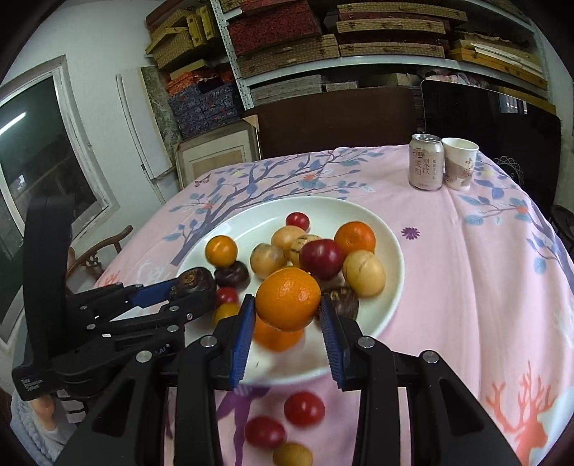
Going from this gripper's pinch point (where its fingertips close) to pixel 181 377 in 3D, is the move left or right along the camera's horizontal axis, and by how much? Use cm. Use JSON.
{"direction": "left", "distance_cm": 3.5}

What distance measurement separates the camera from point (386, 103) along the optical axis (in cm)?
81.3

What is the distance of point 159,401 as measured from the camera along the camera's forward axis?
2.04 inches

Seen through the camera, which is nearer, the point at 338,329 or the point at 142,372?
the point at 142,372

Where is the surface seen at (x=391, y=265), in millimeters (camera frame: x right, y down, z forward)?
(98, 20, 195)

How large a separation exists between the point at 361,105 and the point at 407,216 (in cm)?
87.0

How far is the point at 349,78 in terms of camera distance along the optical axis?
2.922 ft

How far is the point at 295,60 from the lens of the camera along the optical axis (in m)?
0.799

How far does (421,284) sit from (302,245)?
5.28 inches

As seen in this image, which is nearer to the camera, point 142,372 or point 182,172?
point 142,372

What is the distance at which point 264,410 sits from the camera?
145 mm

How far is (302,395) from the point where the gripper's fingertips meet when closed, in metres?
0.073

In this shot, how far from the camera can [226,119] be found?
3.915 ft

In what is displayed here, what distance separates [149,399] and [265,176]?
1.639 ft

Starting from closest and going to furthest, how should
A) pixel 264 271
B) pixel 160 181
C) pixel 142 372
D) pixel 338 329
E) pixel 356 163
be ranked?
pixel 142 372
pixel 338 329
pixel 264 271
pixel 356 163
pixel 160 181

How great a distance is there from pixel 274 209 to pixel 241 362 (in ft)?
0.875

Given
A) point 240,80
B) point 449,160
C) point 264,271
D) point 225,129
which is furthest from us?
point 225,129

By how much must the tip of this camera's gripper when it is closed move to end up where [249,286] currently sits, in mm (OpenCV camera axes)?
(-46, 12, 119)

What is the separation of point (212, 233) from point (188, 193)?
33.6cm

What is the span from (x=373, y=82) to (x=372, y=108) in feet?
0.609

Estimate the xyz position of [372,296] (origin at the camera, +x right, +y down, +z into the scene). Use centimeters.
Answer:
(7.7, 4.8, 18.8)

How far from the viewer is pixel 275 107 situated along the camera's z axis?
3.276ft

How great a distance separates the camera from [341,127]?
0.959 m

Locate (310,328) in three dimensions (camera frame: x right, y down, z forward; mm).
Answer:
(20, 76, 191)

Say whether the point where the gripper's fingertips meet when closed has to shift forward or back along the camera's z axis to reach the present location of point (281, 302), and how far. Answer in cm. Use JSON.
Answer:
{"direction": "back", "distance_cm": 1.9}

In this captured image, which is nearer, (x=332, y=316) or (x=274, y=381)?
(x=332, y=316)

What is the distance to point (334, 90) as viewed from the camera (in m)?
0.870
